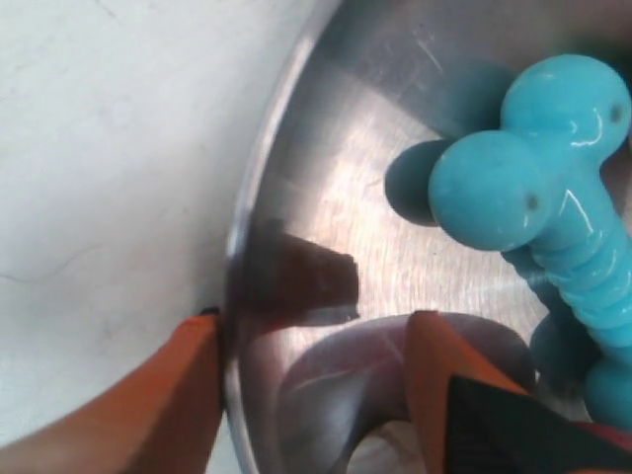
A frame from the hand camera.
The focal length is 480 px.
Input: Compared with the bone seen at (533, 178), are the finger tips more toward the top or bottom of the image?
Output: bottom
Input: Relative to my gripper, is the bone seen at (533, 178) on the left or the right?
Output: right
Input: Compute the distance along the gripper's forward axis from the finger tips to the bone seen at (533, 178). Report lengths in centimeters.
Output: around 1.0 cm
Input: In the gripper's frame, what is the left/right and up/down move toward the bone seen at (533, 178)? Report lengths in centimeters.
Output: right 5.0 cm; up 4.0 cm
